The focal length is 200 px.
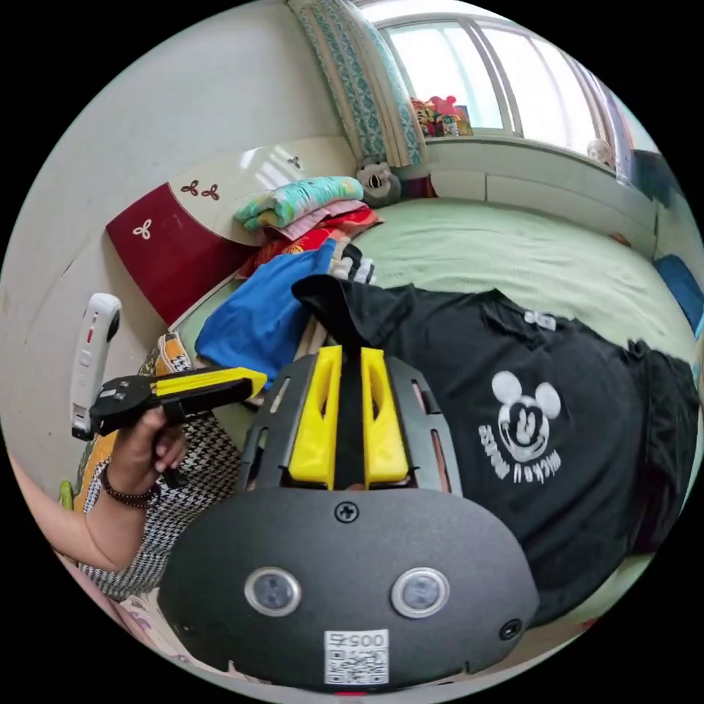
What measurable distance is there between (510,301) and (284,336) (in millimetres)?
428

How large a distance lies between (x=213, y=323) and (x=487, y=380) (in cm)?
48.7

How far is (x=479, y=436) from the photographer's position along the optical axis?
20.6 cm

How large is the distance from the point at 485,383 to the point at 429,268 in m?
0.336

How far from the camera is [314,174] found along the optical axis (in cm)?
91.0

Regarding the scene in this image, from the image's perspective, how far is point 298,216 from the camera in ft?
2.117

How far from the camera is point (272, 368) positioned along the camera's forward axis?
312 millimetres

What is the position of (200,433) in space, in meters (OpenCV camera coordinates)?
(-0.481, 0.240, 0.508)

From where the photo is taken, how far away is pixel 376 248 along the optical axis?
0.651 m

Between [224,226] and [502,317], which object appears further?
[224,226]

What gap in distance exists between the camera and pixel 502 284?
1.191 feet

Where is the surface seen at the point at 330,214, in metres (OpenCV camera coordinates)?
(-0.097, -0.583, 0.725)

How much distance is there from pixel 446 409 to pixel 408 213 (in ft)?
3.551

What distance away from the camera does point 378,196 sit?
1080mm

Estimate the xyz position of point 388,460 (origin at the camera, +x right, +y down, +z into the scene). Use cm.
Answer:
(1.2, 3.6, 6.4)

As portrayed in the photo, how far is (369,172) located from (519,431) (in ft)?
5.041

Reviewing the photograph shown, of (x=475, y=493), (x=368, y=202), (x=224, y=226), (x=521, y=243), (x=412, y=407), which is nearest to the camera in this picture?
(x=412, y=407)

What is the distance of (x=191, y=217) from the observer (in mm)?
557

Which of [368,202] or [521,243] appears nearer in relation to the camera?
[521,243]

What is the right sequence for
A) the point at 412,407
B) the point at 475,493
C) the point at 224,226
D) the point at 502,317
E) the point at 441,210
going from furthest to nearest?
the point at 441,210 > the point at 224,226 > the point at 502,317 > the point at 475,493 > the point at 412,407

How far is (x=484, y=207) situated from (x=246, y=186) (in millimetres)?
1240

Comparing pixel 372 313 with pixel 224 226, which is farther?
pixel 224 226

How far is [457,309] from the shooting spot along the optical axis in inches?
13.85
